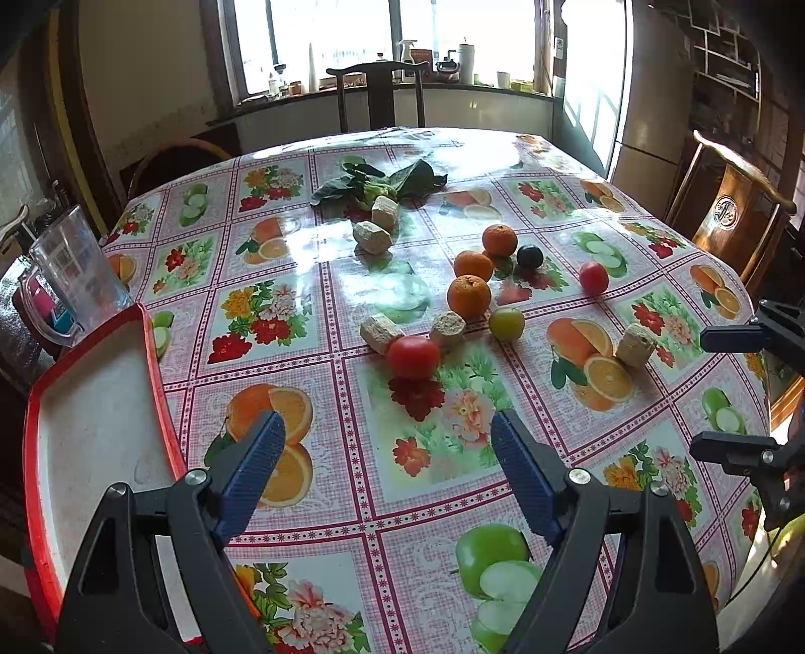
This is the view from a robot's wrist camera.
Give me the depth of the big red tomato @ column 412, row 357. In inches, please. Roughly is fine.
Approx. 8 inches.
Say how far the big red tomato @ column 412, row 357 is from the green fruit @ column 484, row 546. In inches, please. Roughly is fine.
Approx. 5 inches.
